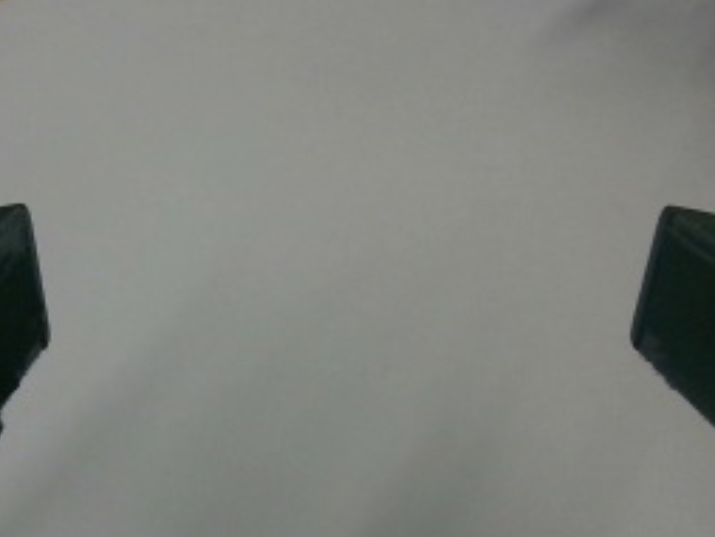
1. Looking at this photo, what's the depth of the spot at pixel <306, 122> (inches)?
10.7
2. What's the camera depth reading for the spot at pixel <439, 394> (inches)?
7.3
3. How much distance lies between the spot at pixel <428, 159> and the spot at pixel <583, 357>, point to point (inches)?
4.0
4. Which sits further from the lens, the spot at pixel <97, 527> or the spot at pixel <487, 145>?
spot at pixel <487, 145>
